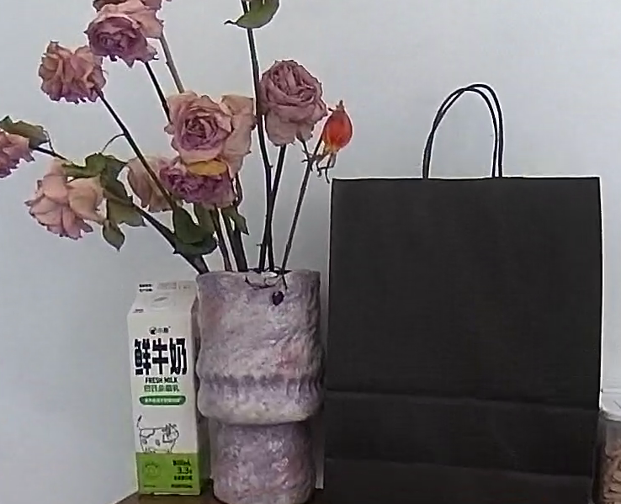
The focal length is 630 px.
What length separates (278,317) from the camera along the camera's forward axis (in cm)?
59.1

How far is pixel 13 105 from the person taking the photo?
0.84 meters

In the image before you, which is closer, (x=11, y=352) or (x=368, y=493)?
(x=368, y=493)

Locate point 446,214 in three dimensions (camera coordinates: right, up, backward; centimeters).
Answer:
(12.3, 3.8, -56.3)

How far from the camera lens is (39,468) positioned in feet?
2.66

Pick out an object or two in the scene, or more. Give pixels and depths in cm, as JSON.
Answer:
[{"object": "black paper bag", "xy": [463, 349], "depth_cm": 54.3}, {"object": "milk carton", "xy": [166, 391], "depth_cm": 64.2}]

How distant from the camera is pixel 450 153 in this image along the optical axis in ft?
2.11

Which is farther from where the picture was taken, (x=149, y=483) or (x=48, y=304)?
(x=48, y=304)

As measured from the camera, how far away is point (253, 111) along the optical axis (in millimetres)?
534

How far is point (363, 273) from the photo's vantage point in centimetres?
57.7

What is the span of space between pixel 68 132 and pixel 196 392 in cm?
41.3

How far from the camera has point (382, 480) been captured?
21.67 inches

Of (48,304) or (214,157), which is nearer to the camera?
(214,157)

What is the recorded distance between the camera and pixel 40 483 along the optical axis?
80.9 centimetres

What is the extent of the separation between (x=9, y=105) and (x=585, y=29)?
0.77m

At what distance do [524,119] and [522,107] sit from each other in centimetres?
1.4

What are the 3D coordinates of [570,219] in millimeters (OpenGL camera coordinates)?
(224, 38, -512)

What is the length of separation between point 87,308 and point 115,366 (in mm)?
88
